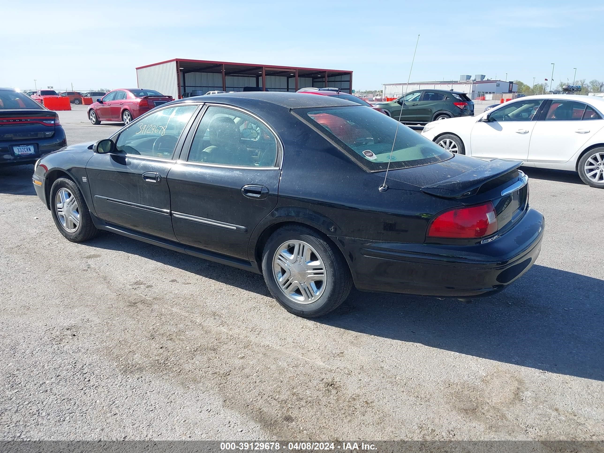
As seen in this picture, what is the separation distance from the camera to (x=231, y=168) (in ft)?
12.3

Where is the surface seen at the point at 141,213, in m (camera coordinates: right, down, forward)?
(-1.44, -0.12, 4.36)

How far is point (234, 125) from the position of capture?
3.88 meters

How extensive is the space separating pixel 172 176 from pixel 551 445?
126 inches

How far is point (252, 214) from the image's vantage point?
3.60 metres

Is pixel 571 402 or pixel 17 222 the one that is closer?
pixel 571 402

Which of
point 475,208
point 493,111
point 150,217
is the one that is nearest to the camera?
point 475,208

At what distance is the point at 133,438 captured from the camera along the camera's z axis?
238 centimetres

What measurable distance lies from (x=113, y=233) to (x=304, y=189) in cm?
266

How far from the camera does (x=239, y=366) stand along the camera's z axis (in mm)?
2992

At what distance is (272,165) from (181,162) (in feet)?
3.06

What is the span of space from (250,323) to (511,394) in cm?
177

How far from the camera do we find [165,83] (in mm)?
30766

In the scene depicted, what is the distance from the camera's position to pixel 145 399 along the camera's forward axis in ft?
8.74

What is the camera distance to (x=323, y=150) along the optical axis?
3.40 m

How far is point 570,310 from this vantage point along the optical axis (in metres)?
3.67

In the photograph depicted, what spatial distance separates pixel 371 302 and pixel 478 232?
3.87ft

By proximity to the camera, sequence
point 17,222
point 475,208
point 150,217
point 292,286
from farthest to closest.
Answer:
point 17,222 > point 150,217 > point 292,286 > point 475,208

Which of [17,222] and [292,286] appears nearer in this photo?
[292,286]

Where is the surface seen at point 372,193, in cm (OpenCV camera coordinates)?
(45, -22, 314)

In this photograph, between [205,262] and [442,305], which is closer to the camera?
[442,305]

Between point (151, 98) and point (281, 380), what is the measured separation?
17.1 metres

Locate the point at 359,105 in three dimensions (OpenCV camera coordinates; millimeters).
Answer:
(504, -1061, 4273)
